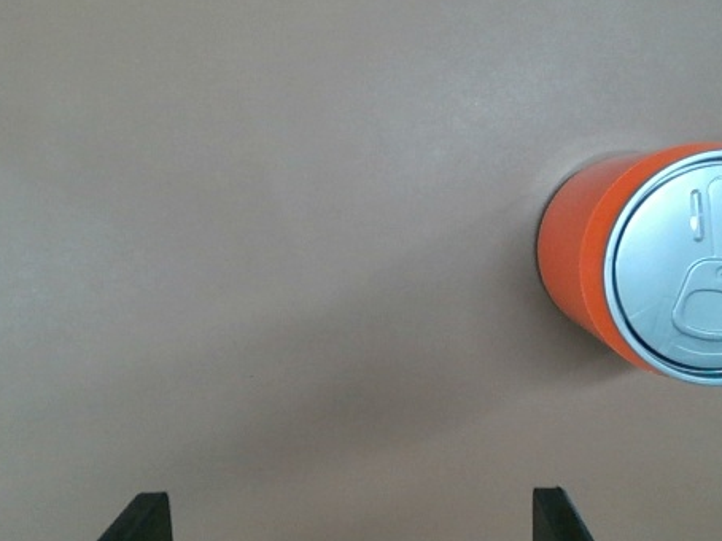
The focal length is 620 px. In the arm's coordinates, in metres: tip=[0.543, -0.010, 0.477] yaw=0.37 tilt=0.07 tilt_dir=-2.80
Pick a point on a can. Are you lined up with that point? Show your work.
Can: at (695, 255)
Where the gripper would land: (412, 279)
Gap right in the picture ≈ 0.203 m
Gap up in the picture ≈ 0.040 m
Picture right, in the arm's axes = (cos(yaw), sin(yaw)) = (cos(0.37), sin(0.37)) = (0.932, 0.362)
Picture up, in the arm's axes = (-sin(yaw), cos(yaw)) = (-0.362, 0.932)
Move = gap right * picture right + gap up * picture up = 0.203 * (0.932, 0.362) + 0.040 * (-0.362, 0.932) = (0.175, 0.111) m
Target = tip + move = (0.543, -0.010) + (0.175, 0.111) = (0.718, 0.101) m
Length of the move = sqrt(0.175^2 + 0.111^2) = 0.207 m
Lined up (within 0.02 m)? 0.207 >= 0.02, so no
